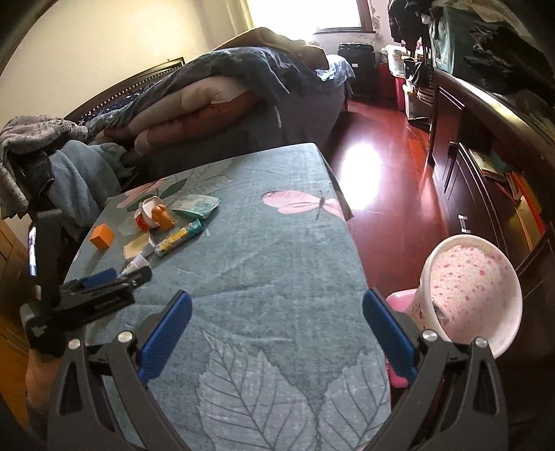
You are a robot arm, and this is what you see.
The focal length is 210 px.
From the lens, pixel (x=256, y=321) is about 0.184 m away.
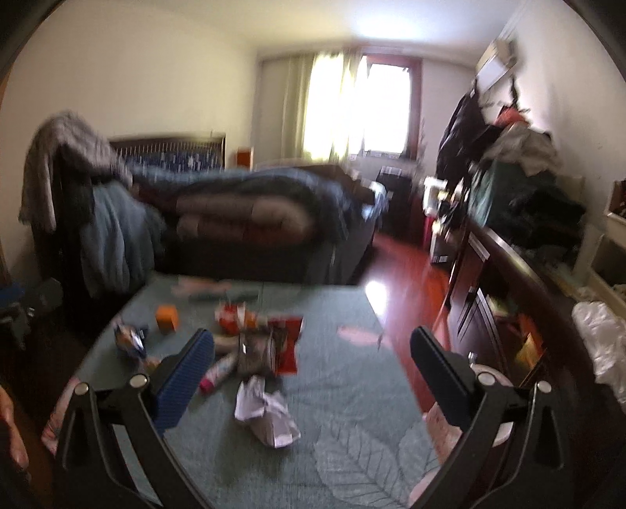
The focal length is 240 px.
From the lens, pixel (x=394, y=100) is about 2.557 m away.
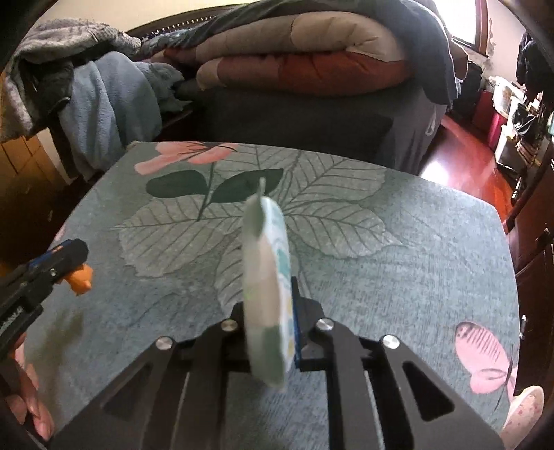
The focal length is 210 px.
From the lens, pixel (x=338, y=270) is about 0.137 m away.
